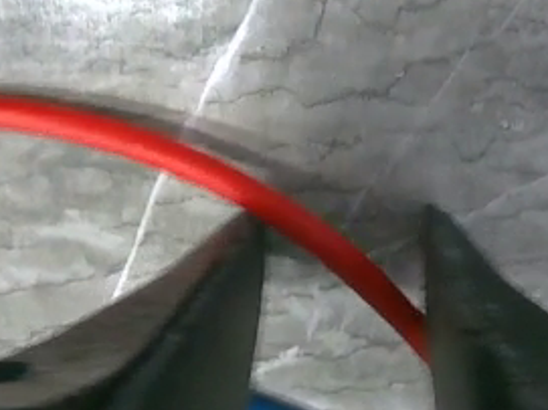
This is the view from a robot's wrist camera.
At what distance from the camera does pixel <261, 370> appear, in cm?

Estimated at 17.5cm.

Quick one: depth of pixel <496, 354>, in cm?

About 8.1cm from the camera.

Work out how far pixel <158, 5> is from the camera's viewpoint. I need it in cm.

That's 13.1cm.

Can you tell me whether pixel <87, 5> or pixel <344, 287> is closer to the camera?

Looks like pixel <87, 5>.

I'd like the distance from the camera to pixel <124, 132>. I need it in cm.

Around 14.2cm.

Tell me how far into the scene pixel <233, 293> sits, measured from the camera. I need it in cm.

About 12.0cm.

